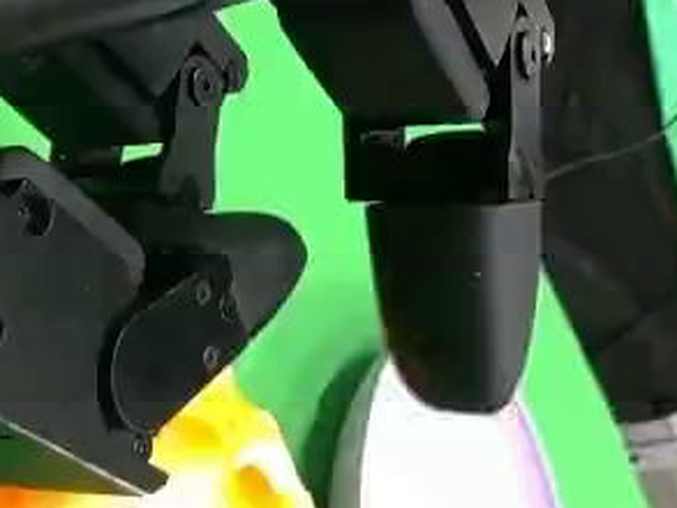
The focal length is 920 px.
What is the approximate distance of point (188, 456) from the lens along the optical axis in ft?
0.588

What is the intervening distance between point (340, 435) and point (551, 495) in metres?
0.166

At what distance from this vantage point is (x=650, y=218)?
1.030 meters

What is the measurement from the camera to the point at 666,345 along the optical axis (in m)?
1.103

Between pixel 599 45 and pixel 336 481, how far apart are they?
77.5 cm

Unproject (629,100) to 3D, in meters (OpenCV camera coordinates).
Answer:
(0.320, -0.169, 0.969)

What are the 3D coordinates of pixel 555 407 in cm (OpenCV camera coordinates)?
(13.3, 9.4, 55.5)

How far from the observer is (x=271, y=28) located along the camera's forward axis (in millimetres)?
359

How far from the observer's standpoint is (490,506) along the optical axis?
0.413 m

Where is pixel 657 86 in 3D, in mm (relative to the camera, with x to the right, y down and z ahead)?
(344, -181, 948)

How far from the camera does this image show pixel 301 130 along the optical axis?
1.178 feet

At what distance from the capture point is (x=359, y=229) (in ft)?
1.258

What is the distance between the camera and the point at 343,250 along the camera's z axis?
36.5 centimetres

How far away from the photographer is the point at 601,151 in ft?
3.303
